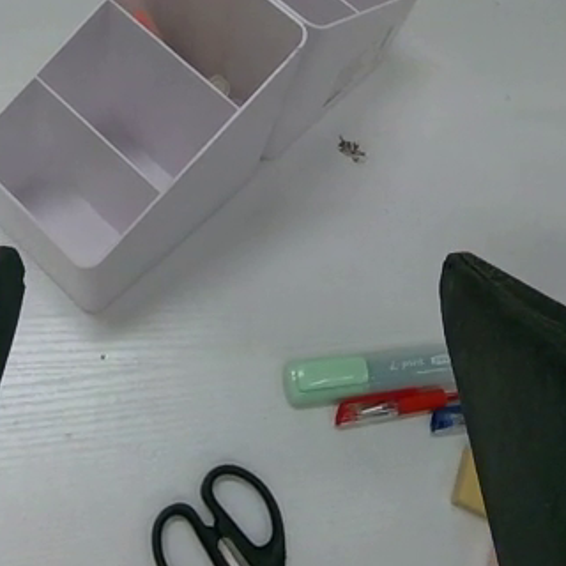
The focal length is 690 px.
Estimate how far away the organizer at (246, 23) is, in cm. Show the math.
Physical size ≈ 12.5 cm
Edges: (104, 2), (261, 158)
Apparent size = √((261 - 104)² + (158 - 2)²) = 221 px
Depth = focal length × physical size / apparent size = 690 × 12.5 / 221 = 39.0 cm
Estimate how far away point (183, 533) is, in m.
0.34
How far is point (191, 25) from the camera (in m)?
0.39
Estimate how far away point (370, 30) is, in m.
0.42
